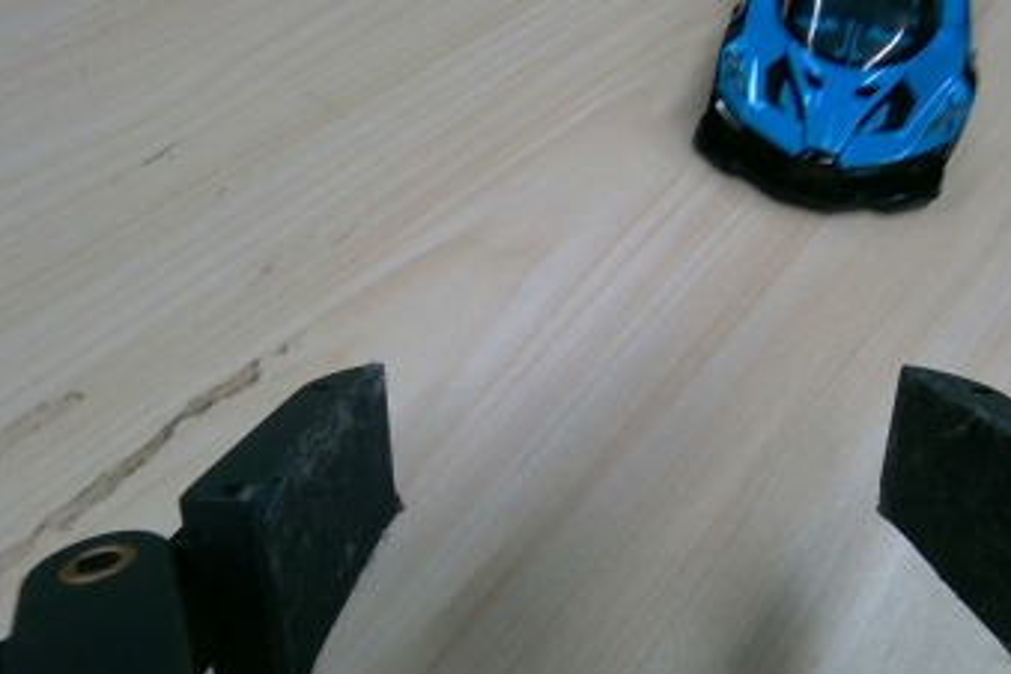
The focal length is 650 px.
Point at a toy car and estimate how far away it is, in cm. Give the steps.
Position in the image: (833, 120)
Edge pixels: (711, 104), (970, 104)
Span in the image = 970 - 711 = 259 px
Physical span ≈ 6.7 cm
Distance = focal length · physical span / span in the image = 650 · 6.7 / 259 = 16.8 cm
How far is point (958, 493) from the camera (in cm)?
7.9
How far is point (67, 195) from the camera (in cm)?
17.6
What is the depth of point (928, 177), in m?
0.171
